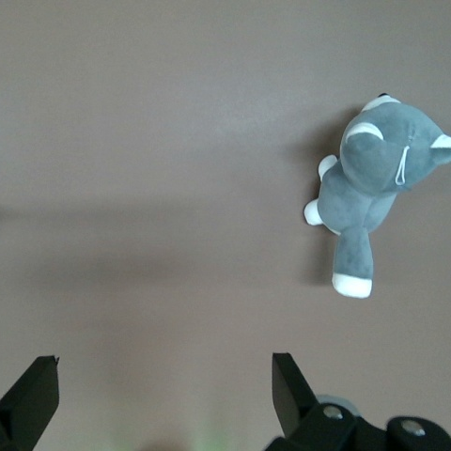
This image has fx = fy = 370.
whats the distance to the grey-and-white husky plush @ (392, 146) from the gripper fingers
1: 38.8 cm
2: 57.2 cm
1
